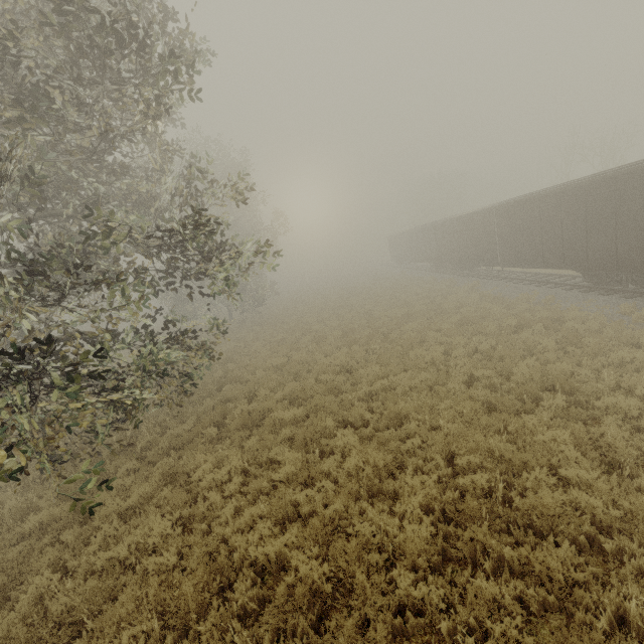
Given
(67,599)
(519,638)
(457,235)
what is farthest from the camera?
(457,235)

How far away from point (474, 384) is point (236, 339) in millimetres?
16839

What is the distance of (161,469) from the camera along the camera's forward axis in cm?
784

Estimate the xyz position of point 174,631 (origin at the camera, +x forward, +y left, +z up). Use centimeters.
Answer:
(470, 215, -451)

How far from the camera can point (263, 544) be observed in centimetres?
505

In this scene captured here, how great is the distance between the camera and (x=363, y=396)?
1009cm

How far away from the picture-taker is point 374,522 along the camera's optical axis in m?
5.48

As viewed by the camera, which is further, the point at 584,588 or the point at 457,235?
the point at 457,235

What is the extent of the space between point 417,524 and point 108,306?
6712mm

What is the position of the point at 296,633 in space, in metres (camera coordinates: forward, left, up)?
(4.18, 0.33, -4.04)

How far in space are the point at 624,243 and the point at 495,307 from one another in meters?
5.40

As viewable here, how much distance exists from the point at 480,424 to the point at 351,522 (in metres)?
3.62

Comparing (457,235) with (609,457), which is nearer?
(609,457)

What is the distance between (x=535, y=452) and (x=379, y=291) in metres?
23.3

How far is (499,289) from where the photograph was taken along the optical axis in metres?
20.0

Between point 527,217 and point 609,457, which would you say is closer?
point 609,457

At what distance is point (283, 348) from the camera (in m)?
17.9

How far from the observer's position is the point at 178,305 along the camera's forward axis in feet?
82.6

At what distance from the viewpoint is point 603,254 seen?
505 inches

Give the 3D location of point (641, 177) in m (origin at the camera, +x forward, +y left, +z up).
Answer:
(10.80, -10.71, 4.84)

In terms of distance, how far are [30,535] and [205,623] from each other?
5.96 m

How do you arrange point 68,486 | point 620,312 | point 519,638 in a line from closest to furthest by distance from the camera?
point 519,638 < point 68,486 < point 620,312

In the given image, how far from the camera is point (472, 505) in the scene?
492 cm
